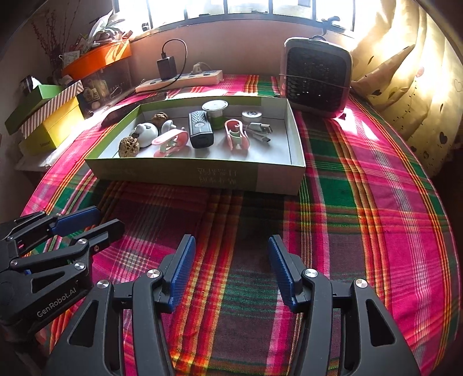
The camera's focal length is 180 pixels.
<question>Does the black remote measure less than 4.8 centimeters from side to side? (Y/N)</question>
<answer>Y</answer>
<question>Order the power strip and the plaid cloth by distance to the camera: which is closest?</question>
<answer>the plaid cloth</answer>
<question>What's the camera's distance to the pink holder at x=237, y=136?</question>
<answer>approximately 19.5 centimeters</answer>
